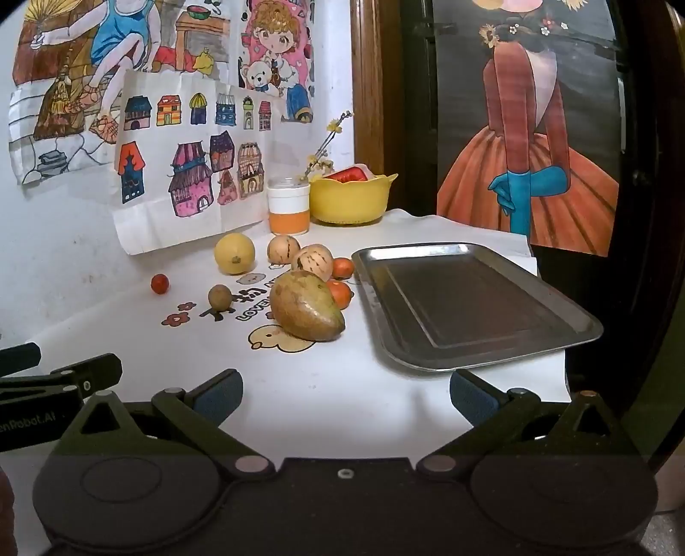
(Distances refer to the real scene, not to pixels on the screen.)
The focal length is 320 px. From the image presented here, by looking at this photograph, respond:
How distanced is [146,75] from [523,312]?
548 mm

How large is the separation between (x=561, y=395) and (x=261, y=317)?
0.271m

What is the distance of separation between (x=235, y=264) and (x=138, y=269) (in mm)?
147

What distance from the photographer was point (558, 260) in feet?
2.765

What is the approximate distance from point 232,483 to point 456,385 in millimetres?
96

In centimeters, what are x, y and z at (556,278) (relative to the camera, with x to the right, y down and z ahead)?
(67.8, -5.5, 86.6)

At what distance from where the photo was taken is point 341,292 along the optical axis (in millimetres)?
312

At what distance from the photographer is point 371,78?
657mm

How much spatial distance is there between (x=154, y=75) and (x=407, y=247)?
0.455 meters

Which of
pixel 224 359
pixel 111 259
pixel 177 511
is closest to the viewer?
pixel 177 511

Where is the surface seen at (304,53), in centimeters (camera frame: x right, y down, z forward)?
(-9.6, -56.0, 58.0)

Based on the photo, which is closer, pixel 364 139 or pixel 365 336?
pixel 365 336

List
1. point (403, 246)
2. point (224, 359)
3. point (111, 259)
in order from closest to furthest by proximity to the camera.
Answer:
point (224, 359) → point (111, 259) → point (403, 246)

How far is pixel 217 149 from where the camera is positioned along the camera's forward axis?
0.438 metres

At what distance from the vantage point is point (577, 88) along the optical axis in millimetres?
599

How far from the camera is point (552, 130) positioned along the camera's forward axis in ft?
2.282

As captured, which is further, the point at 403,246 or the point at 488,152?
the point at 488,152

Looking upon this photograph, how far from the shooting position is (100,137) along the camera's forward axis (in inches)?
10.76

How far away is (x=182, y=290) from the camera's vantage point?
36.3 centimetres

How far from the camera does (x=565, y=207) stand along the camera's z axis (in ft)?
2.529

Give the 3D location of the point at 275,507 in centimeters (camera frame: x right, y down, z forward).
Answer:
(-1.2, 3.5, 4.4)

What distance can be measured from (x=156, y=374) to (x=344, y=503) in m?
0.229
